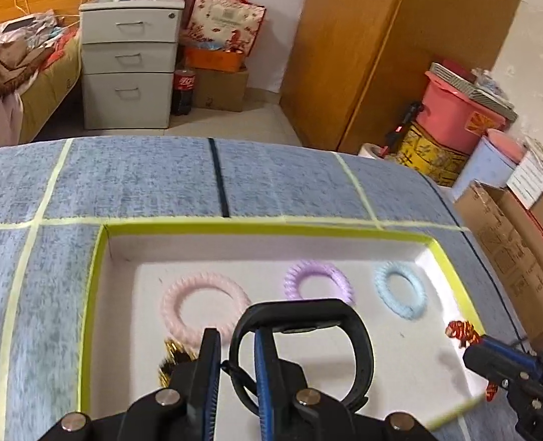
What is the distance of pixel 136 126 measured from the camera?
1208 millimetres

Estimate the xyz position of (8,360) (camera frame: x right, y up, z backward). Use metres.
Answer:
(-0.150, -0.076, -0.114)

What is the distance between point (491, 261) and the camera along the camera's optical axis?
59.6 cm

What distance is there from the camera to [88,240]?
0.632 feet

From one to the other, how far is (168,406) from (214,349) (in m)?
0.032

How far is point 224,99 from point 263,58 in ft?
1.190

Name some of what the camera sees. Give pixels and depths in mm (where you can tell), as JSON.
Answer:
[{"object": "black wristband", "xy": [356, 349], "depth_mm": 123}, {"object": "drawer cabinet", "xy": [128, 63], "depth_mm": 999}, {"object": "pink coil ring", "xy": [191, 306]}]

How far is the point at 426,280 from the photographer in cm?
26.0

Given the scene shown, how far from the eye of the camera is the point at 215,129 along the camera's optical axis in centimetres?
137.3

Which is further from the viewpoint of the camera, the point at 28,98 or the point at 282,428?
the point at 28,98

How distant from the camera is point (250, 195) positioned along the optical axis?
27.4cm

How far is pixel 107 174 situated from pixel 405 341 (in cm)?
28.5

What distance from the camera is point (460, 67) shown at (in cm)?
81.5

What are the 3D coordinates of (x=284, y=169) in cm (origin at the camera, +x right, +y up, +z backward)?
(1.4, 5.2, -31.5)

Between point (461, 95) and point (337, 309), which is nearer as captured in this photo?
point (337, 309)

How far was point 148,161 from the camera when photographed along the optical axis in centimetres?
27.2

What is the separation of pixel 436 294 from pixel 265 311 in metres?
0.203

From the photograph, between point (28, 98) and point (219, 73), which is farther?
point (219, 73)
